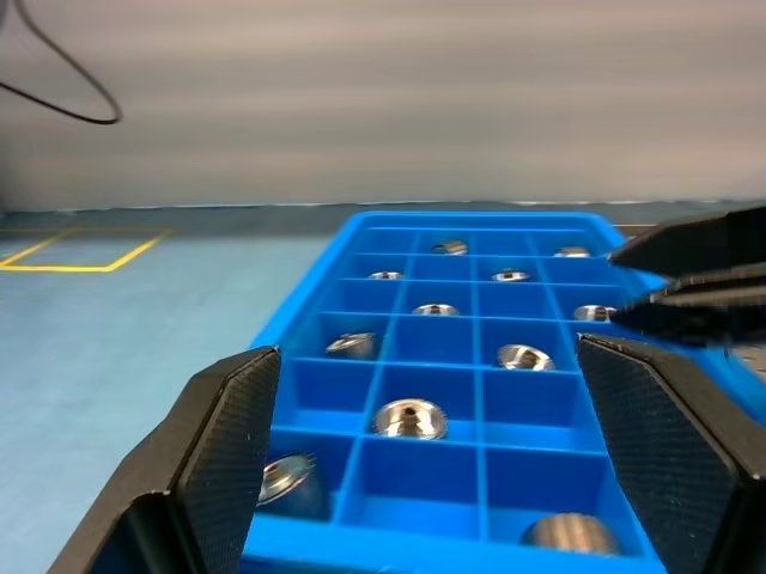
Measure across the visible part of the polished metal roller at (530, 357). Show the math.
Physical size ≈ 2.9 cm
Edge pixels: (498, 357), (548, 357)
Size in the image = 548 - 498 = 50 px
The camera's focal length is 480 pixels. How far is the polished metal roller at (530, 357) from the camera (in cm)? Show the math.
Distance = focal length × physical size / size in the image = 480 × 2.9 / 50 = 27.8 cm
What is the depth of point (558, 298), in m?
0.317
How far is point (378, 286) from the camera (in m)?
0.341
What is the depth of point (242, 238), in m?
0.636
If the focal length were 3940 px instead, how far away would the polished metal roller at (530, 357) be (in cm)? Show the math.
Distance = focal length × physical size / size in the image = 3940 × 2.9 / 50 = 228.5 cm
